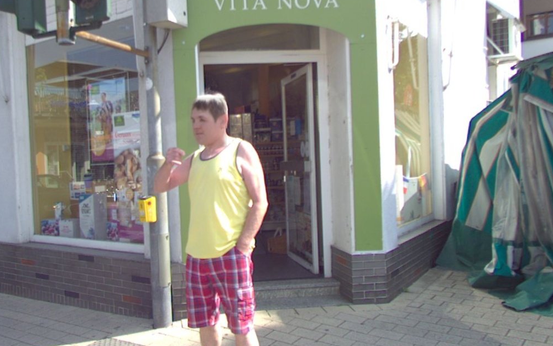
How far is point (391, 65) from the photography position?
5.15 metres

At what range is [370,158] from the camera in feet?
16.2

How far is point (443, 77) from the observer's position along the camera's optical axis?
7087 mm

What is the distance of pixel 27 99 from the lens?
5.90m

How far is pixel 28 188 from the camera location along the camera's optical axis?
234 inches

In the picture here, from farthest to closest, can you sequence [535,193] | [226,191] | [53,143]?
1. [53,143]
2. [535,193]
3. [226,191]

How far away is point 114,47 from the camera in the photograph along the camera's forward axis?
3935 millimetres

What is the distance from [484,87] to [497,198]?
12.4 ft

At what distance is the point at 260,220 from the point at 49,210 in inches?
160

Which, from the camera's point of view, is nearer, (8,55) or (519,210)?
(519,210)

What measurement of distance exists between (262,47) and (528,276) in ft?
10.6

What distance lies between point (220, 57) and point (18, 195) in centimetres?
281

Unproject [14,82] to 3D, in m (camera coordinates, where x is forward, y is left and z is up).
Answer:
(5.82, 2.93, 0.99)

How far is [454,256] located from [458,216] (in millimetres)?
480

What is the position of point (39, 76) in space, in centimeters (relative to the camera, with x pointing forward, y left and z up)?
(604, 273, 108)

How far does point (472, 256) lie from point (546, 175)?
1418mm

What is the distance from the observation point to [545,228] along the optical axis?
5.38 m

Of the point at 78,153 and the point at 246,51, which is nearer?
the point at 246,51

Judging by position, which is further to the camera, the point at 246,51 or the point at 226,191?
the point at 246,51

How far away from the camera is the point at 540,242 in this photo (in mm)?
5384

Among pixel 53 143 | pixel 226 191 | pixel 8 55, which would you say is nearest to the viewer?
pixel 226 191

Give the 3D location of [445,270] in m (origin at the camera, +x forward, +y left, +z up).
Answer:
(6.34, -1.79, -1.03)

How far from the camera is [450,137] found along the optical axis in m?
7.24
